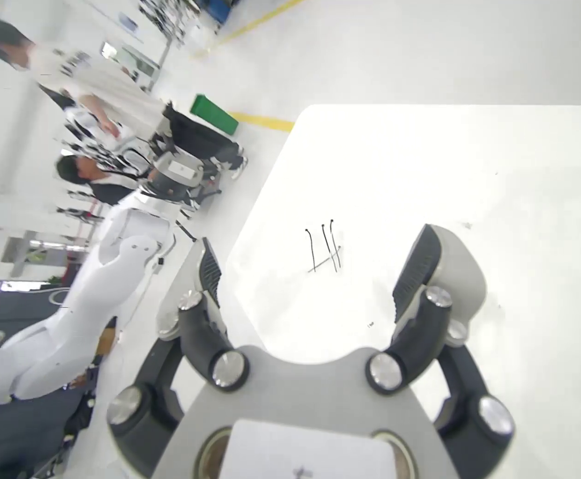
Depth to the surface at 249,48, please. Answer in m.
2.737
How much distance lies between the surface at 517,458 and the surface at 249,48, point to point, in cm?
393.9
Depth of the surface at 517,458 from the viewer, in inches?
7.9
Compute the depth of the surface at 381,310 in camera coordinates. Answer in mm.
327
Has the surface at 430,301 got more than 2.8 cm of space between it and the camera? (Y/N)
Y.
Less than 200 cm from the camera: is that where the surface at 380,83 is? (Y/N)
Y.
